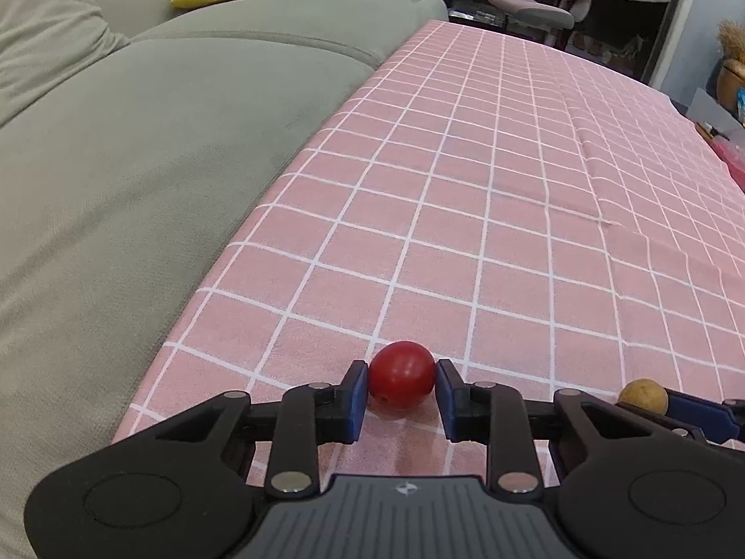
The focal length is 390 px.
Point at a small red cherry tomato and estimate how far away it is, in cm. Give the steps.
Location: (402, 372)
Edge pixels: (402, 341), (402, 409)
Apparent size = 409 − 341 = 68 px
Physical size ≈ 2.7 cm
Depth = focal length × physical size / apparent size = 390 × 2.7 / 68 = 15.5 cm
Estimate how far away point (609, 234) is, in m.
0.27
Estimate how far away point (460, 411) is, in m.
0.10
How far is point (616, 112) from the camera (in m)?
0.50
